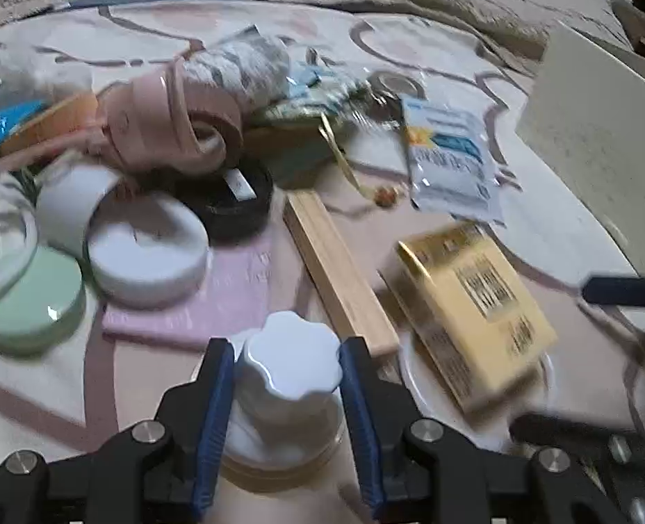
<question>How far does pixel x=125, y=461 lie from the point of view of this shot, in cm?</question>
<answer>7 centimetres</answer>
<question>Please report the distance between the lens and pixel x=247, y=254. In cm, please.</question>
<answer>19 centimetres</answer>
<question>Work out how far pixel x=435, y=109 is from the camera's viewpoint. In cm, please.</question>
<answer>28 centimetres</answer>
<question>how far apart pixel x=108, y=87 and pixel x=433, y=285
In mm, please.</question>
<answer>262 millimetres</answer>
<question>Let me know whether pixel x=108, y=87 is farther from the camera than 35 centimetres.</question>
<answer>no</answer>
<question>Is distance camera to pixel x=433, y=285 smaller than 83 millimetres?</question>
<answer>no</answer>
